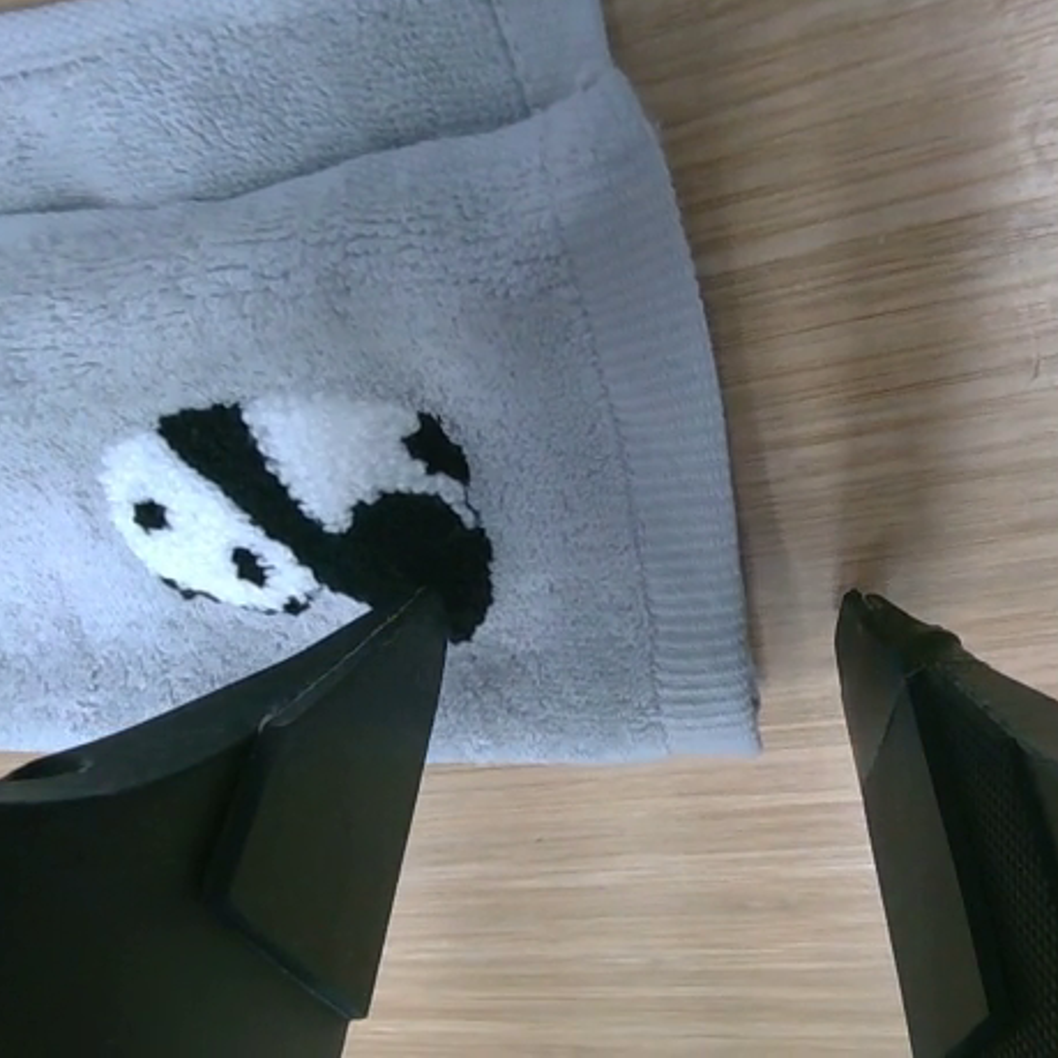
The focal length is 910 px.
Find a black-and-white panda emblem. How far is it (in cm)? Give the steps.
Position in the image: (268, 503)
Endpoints: (102, 474), (482, 530)
Apparent size = √((482 − 102)² + (530 − 474)²) = 384 px
Physical size ≈ 6.6 cm
Distance from the camera = focal length × physical size ÷ apparent size = 910 × 6.6 ÷ 384 = 15.6 cm
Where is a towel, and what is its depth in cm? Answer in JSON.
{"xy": [356, 349], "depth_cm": 13.4}
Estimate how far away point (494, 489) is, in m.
0.143
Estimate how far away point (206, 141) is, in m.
0.127
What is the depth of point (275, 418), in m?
0.141
